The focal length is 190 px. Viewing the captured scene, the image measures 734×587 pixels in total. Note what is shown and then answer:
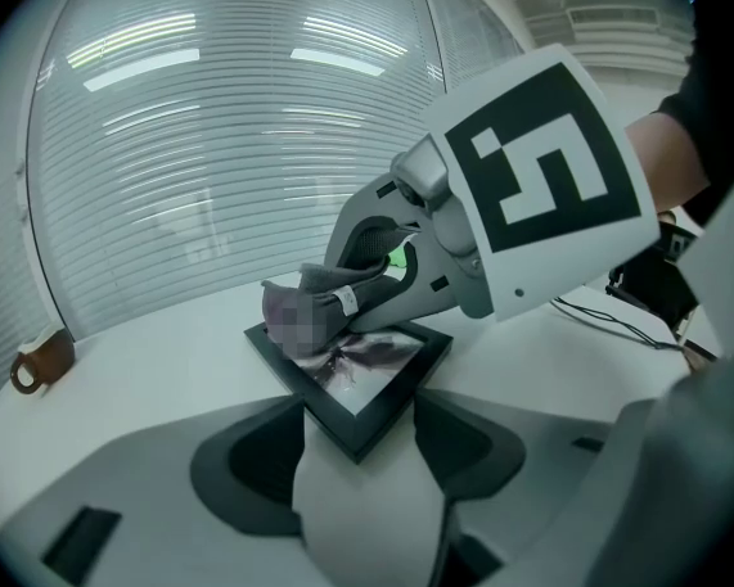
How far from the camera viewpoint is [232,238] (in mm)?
324

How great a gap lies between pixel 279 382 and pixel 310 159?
1.376 ft

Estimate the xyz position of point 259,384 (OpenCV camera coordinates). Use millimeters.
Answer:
(-84, 72, 129)

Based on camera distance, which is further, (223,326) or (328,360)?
(223,326)

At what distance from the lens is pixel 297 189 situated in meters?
0.363

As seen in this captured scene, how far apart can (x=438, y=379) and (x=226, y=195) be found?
17.02 inches

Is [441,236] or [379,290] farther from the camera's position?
[379,290]

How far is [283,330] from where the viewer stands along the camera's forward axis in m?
0.142

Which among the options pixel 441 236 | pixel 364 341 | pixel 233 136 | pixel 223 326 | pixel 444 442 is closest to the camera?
pixel 444 442

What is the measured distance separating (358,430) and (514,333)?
18.2 cm

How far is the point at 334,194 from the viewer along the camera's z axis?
41.4cm

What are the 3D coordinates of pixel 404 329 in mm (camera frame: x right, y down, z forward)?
(33, 32, 168)

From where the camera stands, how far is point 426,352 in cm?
14.1

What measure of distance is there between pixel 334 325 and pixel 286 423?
8.0cm

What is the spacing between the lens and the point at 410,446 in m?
0.089

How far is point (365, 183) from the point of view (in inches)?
17.55

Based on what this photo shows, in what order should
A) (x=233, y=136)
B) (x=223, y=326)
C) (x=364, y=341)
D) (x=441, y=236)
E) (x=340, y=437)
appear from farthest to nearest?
(x=233, y=136) > (x=223, y=326) > (x=364, y=341) > (x=441, y=236) > (x=340, y=437)

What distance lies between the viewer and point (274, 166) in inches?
12.47

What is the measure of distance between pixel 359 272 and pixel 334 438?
118 millimetres

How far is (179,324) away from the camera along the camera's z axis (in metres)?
0.208

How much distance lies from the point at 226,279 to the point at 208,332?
7.55 inches

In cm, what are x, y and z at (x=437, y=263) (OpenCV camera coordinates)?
(4.7, -2.0, 12.4)

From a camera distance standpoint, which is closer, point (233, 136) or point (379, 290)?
point (379, 290)
